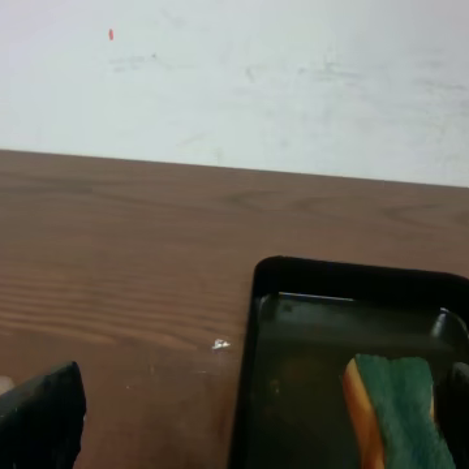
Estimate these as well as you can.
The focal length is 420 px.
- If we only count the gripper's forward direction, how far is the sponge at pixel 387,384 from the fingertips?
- 12.3 cm
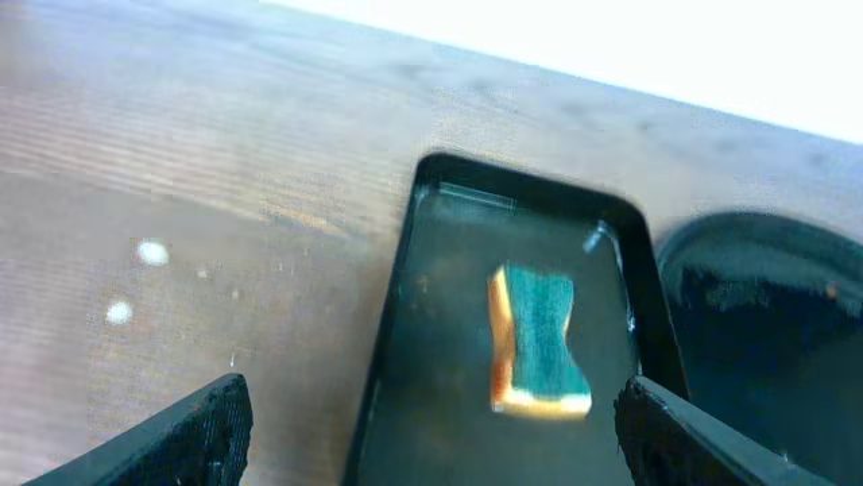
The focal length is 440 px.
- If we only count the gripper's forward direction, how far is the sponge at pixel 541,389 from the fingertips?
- 11.5 cm
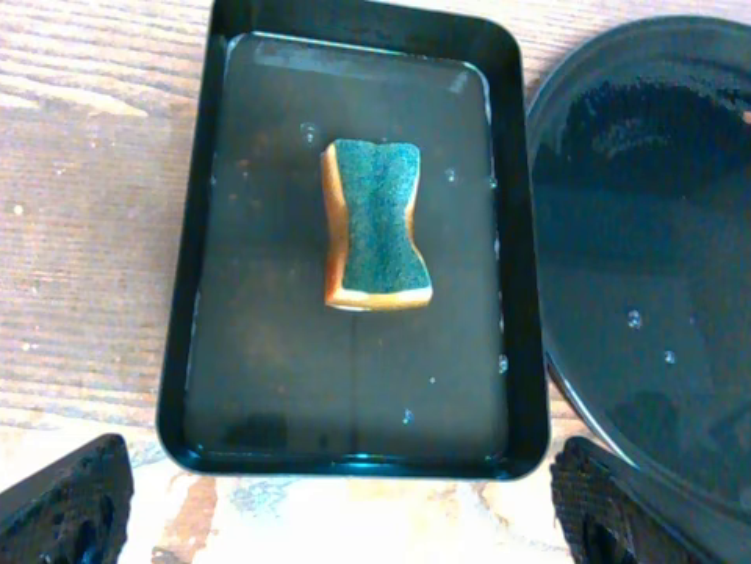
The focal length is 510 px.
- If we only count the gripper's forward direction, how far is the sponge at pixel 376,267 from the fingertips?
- 17.3 cm
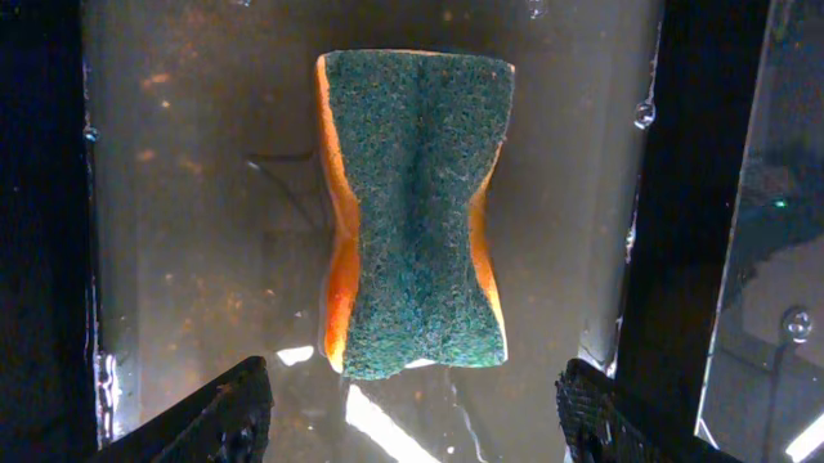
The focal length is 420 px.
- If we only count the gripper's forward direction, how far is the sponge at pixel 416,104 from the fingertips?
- 3.9 cm
